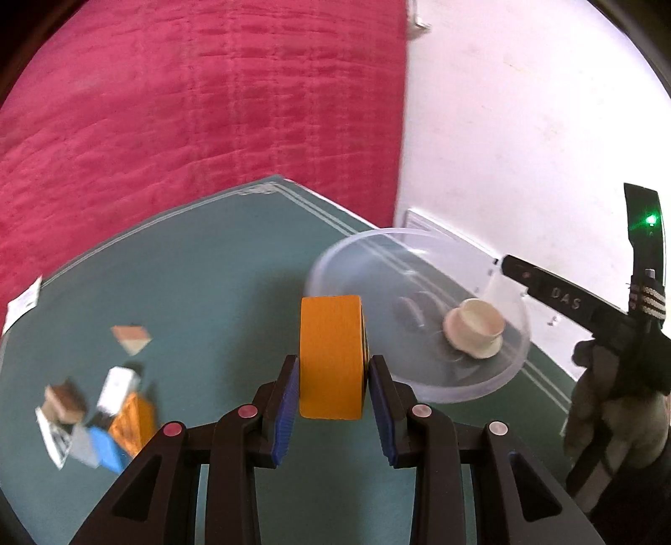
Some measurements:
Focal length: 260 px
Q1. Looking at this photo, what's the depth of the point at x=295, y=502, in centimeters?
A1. Somewhere near 12.9 cm.

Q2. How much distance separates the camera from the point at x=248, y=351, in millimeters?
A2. Its depth is about 217 mm.

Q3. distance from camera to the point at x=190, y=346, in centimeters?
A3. It's 21.5 cm away.

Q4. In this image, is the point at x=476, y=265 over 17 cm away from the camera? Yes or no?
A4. yes

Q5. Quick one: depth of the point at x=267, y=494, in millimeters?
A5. I'd say 131 mm.

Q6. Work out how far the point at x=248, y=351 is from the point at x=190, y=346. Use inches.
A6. Approximately 2.4 in.

